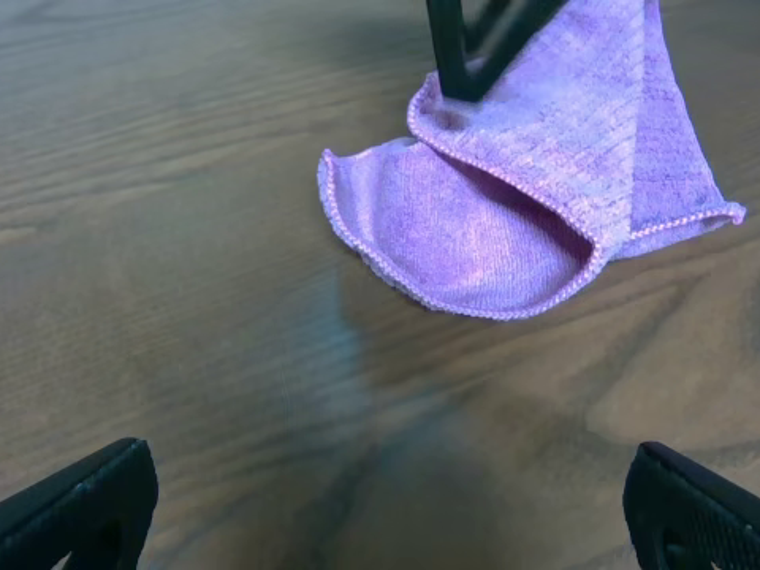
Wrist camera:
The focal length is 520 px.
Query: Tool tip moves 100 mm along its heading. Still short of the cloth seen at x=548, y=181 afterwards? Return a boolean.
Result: True
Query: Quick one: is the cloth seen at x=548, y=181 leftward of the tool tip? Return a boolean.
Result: False
